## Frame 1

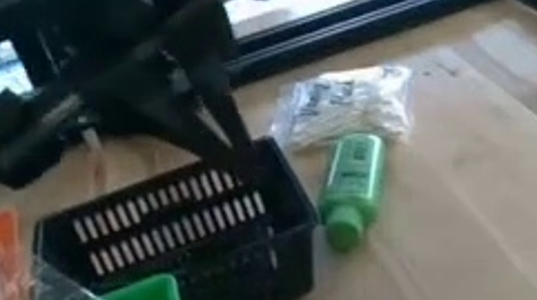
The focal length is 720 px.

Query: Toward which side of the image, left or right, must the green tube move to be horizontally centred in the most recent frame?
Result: left
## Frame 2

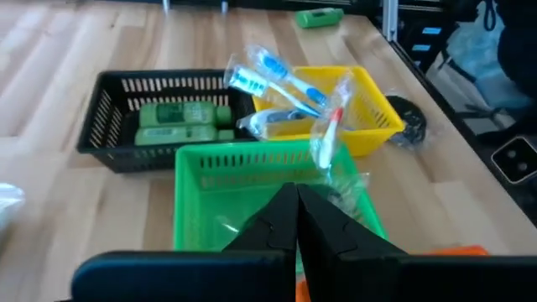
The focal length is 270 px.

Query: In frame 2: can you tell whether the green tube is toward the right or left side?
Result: left
